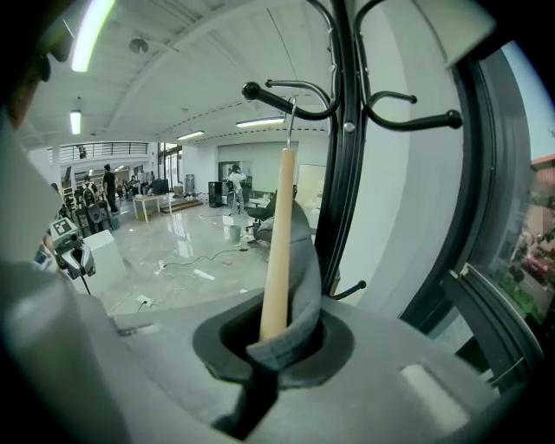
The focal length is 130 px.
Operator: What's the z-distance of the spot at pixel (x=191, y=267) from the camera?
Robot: Roughly 5.3 ft
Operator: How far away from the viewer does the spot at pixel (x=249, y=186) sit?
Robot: Roughly 14.5 ft
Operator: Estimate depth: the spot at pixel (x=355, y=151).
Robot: Roughly 0.5 ft
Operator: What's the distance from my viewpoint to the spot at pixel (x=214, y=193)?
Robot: Roughly 15.0 ft
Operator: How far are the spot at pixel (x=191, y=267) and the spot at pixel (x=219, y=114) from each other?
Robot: Roughly 11.4 ft
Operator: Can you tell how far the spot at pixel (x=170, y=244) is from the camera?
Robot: Roughly 6.7 ft
